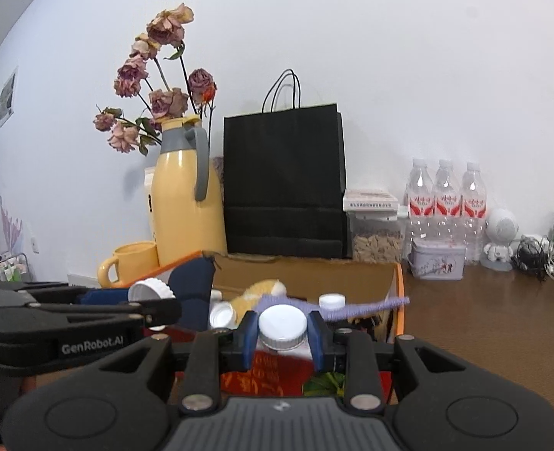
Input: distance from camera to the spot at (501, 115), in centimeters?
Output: Depth: 47.6 cm.
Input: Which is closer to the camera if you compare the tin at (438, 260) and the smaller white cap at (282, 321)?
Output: The smaller white cap, I think.
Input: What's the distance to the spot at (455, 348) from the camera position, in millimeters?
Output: Looks like 268 mm.
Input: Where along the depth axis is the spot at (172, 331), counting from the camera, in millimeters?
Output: About 230 mm from the camera.
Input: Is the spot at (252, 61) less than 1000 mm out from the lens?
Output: yes
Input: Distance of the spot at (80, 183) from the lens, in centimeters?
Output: Its depth is about 93.3 cm.
